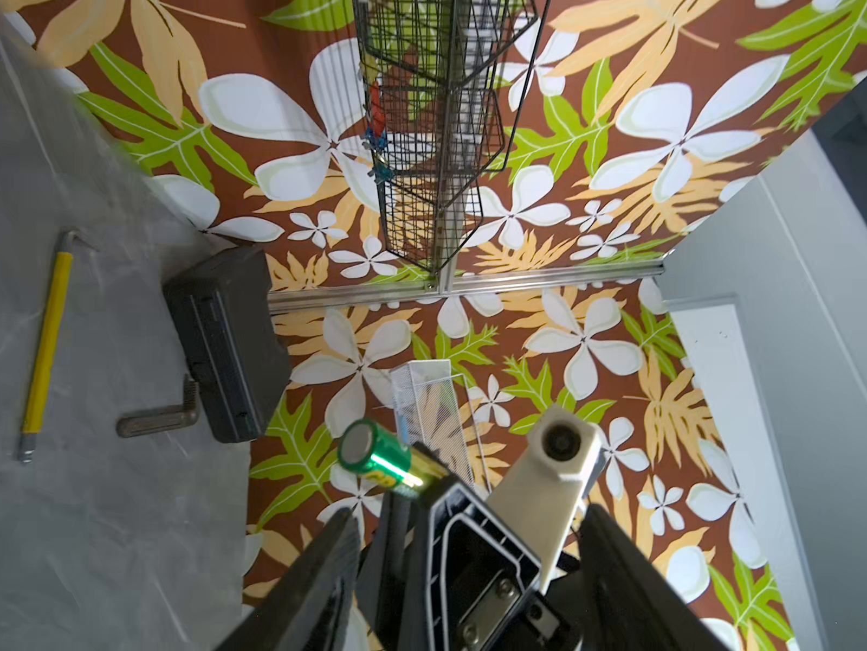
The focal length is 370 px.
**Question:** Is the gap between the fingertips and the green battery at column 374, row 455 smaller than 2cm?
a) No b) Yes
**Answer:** a

